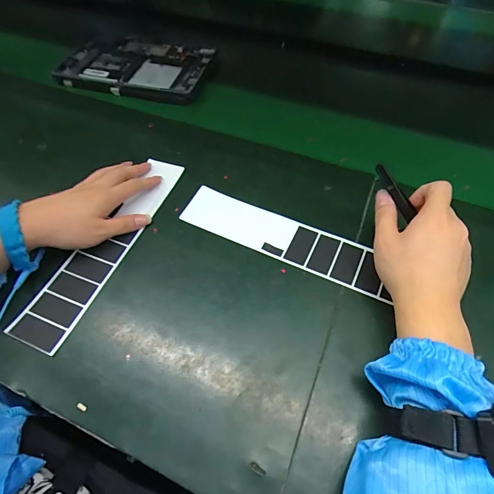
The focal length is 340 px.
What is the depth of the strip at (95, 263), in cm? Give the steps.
Edges: (175, 164), (28, 345)
Actual size ≈ 26.8 cm
Size in pixels = √((175 - 28)² + (345 - 164)²) = 233 px
Distance from the camera = focal length × actual size / size in pixels = 340 × 26.8 / 233 = 39.1 cm
